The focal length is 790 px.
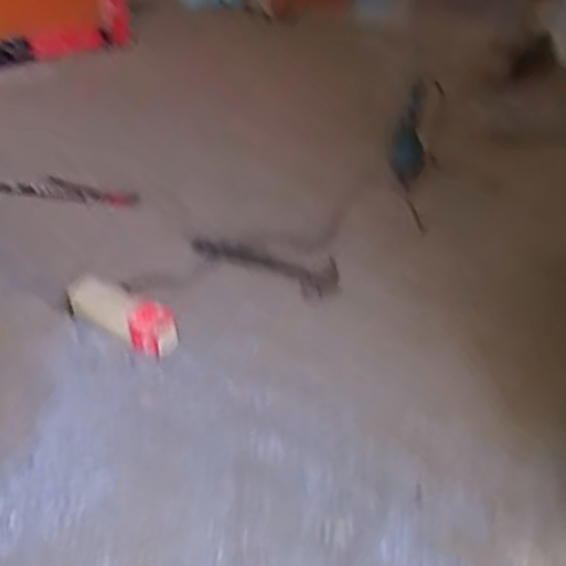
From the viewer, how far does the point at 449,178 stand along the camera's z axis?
155.0cm

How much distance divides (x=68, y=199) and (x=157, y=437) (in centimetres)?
62.2

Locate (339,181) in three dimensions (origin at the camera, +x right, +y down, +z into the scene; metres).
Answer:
(0.117, -0.212, 1.657)

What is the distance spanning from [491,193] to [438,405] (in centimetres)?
56.0

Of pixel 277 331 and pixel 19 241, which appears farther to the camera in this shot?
pixel 19 241

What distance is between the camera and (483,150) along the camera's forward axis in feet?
5.180

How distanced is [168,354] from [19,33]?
1.398 m

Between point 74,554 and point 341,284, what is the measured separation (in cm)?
55.2

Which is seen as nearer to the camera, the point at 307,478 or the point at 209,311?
the point at 307,478

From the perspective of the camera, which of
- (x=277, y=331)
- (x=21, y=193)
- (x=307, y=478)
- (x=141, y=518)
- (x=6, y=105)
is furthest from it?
(x=6, y=105)

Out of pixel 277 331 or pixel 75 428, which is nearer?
pixel 75 428

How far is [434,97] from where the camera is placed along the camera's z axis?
1.532m

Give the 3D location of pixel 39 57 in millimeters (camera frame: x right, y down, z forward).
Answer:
(-620, -573, 2005)

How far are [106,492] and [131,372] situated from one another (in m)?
0.214

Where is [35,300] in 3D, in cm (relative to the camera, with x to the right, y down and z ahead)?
(-32.6, 2.3, 104.8)

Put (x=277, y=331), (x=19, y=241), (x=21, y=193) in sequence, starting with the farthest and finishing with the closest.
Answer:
(x=21, y=193)
(x=19, y=241)
(x=277, y=331)

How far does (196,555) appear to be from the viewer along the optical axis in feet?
2.446

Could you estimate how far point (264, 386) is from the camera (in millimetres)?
963

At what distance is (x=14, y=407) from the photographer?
87.0 centimetres

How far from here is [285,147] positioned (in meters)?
1.798

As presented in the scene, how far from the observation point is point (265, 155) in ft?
5.959

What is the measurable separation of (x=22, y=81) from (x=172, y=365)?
119.8cm

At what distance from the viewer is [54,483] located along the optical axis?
2.651 feet
